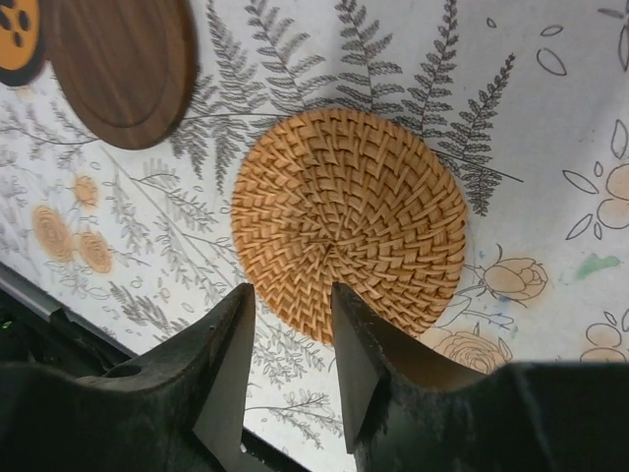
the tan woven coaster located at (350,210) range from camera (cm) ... 16
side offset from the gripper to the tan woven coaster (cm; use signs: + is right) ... 2
